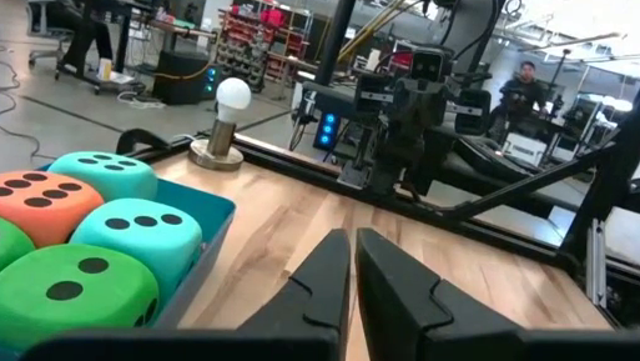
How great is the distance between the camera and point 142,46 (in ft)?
14.892

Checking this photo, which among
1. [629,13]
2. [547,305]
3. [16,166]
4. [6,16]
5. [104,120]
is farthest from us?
[6,16]

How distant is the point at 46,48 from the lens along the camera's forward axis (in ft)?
16.152

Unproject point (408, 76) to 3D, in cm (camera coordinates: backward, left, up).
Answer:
(-60.9, -13.4, 15.7)

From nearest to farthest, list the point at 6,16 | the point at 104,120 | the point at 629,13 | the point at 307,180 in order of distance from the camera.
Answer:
the point at 307,180 → the point at 104,120 → the point at 629,13 → the point at 6,16

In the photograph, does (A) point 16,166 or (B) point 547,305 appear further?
(A) point 16,166

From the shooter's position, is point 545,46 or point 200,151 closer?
point 200,151

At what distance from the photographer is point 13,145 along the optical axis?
2556 mm

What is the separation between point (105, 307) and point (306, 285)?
7.65 inches

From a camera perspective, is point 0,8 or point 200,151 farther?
point 0,8

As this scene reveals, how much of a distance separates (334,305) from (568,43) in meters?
5.070

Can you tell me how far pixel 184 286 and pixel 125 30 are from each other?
453.9cm

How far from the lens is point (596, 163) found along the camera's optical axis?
0.690 meters

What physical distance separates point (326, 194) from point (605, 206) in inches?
19.29

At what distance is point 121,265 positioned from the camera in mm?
257

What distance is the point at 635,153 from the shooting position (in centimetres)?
67.0

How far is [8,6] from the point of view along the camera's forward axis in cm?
567.5

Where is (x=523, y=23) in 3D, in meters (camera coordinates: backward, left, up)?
(-4.314, -2.193, 1.697)

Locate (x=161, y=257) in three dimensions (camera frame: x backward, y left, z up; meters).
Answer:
(-0.284, 0.112, -0.054)

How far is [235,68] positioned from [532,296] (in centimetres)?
473.0

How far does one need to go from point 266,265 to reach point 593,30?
5.029 metres

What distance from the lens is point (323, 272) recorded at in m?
0.078

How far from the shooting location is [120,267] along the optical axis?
254 millimetres
